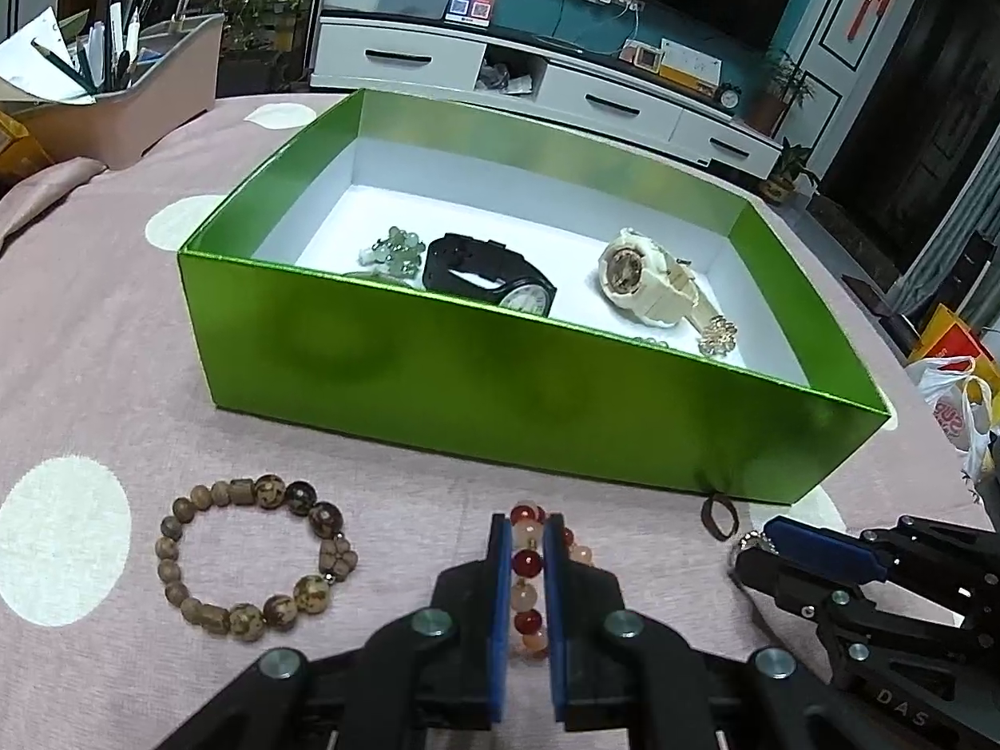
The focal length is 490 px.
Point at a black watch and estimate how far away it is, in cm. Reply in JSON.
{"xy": [521, 287], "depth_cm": 21.6}
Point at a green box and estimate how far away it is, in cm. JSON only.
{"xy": [295, 344], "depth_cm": 14.2}
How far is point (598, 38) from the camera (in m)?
1.66
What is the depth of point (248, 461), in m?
0.16
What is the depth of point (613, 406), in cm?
16.4
